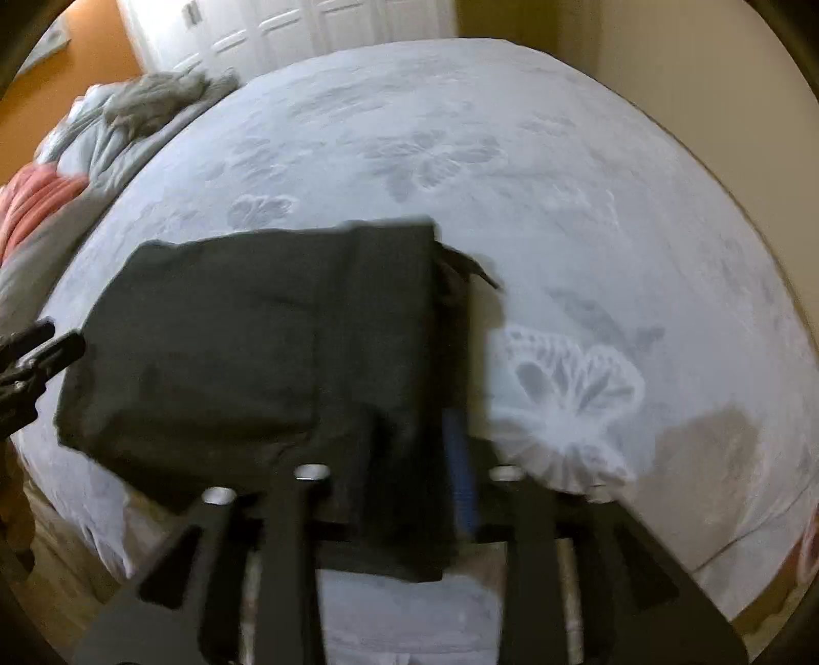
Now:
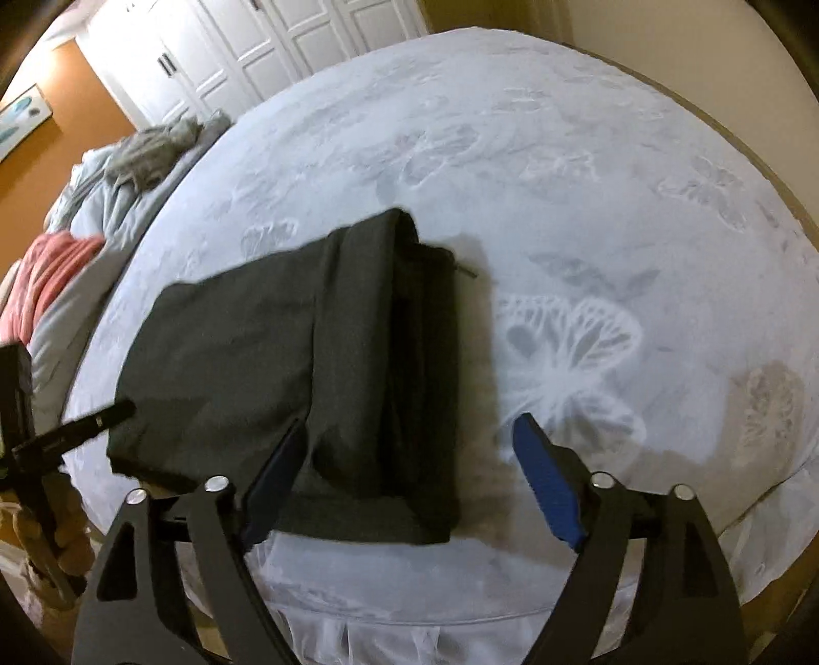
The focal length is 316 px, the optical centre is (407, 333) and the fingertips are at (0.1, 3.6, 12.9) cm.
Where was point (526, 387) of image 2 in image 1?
[531, 428]
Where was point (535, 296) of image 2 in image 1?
[549, 333]
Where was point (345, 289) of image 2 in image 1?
[368, 293]
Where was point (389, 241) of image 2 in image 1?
[424, 257]
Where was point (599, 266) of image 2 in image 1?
[611, 313]
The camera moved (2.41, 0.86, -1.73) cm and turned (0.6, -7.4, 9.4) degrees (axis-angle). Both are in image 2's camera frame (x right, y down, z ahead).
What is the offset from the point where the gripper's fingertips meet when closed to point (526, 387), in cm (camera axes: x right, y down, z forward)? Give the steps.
In image 1: (531, 428)
Lens distortion: too large to triangulate
Depth by eye ≈ 14.4 cm
Right of the camera ≈ 5.8 cm
Down from the camera ≈ 2.6 cm
From the fingertips = (right, down, depth) - fingertips = (5.8, 2.6, 14.4) - (0.1, 3.6, 12.9) = (5.7, -1.0, 1.5) cm
Would closing now pinch that exact spot? no
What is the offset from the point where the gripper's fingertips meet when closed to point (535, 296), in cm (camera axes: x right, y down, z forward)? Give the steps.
In image 1: (549, 333)
Lens distortion: small
Without the rotation = (549, 333) rotated by (-0.6, 7.4, -9.4) degrees = (599, 308)
Shift in x = 599 - 535 = 64 px
Pixels from centre = 599 - 407 = 192 px
Depth = (focal length · move right - pixels from centre · move ahead) / shift = (316 · 2.41 - 192 · (-1.73)) / 64 = (761.56 - (-332.16)) / 64 = 1093.72 / 64 = 17.1 cm
Right of the camera ≈ 7.4 cm
Down from the camera ≈ -2.1 cm
From the fingertips = (right, down, depth) - fingertips = (7.4, -2.1, 17.1) - (0.1, 3.6, 12.9) = (7.3, -5.7, 4.2) cm
Would closing now pinch that exact spot? no
